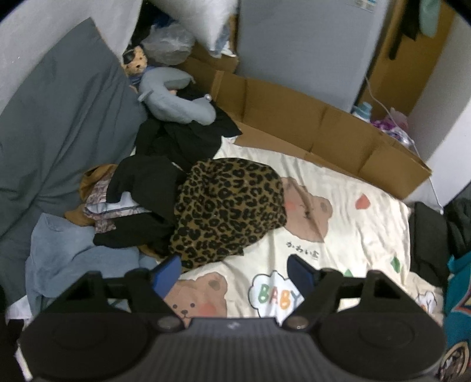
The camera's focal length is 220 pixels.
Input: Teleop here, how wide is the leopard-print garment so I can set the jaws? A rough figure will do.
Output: Edge to edge, the leopard-print garment spans 0.21 m.
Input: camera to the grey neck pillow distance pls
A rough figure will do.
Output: The range from the camera to the grey neck pillow is 0.47 m.
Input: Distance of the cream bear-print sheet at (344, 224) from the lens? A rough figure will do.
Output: The distance between the lens and the cream bear-print sheet is 0.52 m.
